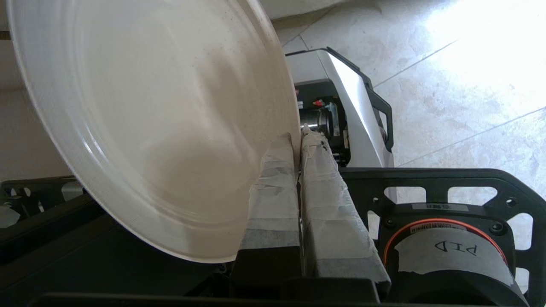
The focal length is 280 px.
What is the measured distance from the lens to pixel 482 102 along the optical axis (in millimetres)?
921

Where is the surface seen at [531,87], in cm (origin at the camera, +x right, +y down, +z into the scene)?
(80.9, -21.1, 85.9)

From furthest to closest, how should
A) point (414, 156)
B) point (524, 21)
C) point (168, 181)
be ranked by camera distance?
point (414, 156) → point (524, 21) → point (168, 181)

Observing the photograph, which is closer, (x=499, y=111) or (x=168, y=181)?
(x=168, y=181)

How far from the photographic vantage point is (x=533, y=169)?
36.78 inches

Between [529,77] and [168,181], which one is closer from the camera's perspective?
[168,181]

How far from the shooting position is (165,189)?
0.736 ft

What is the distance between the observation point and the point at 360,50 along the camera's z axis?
39.53 inches

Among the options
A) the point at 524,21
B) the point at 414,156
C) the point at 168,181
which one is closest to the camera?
the point at 168,181

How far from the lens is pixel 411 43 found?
0.936 metres

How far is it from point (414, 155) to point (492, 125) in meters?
0.264

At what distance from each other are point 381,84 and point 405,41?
16.1cm

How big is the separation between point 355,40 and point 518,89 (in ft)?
1.796

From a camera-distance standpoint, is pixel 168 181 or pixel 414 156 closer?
pixel 168 181

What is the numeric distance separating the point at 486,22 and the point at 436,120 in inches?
13.05

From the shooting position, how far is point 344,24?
3.252ft

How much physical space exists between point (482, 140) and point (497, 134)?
4.6cm

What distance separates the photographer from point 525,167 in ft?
3.083

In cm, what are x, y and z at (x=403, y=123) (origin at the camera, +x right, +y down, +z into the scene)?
(48.7, -11.9, 103.8)

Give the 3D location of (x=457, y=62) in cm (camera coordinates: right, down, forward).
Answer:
(60.8, -30.9, 90.6)

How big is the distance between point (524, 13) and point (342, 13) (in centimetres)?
53.8

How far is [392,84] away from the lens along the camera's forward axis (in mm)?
1004

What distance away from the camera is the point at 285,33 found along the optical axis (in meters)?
1.078
